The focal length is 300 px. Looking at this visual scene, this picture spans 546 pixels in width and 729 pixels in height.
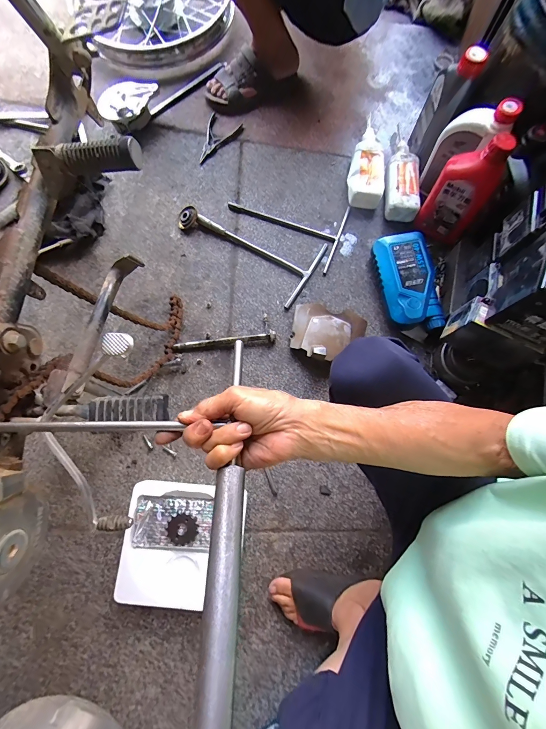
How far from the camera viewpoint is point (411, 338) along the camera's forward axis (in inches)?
28.22

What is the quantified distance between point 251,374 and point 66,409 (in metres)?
0.361

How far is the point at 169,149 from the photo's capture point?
850mm

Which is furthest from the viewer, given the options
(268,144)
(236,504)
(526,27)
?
(268,144)

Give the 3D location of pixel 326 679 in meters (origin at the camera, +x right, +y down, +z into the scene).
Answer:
(0.064, 0.380, 0.366)

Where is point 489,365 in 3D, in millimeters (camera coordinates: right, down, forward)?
(448, 2, 627)

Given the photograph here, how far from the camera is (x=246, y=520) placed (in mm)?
622

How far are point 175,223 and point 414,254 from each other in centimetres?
59.7

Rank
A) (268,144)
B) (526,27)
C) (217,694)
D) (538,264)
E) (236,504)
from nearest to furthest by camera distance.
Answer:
(217,694) < (236,504) < (538,264) < (526,27) < (268,144)

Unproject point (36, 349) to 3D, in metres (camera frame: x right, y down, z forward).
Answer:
(-0.344, -0.021, 0.441)

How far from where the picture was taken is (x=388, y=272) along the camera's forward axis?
27.22 inches

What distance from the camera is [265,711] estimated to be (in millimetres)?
549

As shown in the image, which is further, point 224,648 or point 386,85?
point 386,85

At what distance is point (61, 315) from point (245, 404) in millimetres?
681

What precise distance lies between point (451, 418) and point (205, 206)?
77.3 centimetres

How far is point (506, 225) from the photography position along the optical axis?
1.915ft

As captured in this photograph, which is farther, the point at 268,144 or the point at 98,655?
the point at 268,144

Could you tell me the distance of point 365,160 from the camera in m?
0.780

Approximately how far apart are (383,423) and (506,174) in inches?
26.80

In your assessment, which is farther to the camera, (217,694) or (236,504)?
(236,504)

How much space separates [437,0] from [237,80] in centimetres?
80.3

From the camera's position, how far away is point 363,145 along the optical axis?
78.0cm

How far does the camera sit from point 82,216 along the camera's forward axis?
764 mm
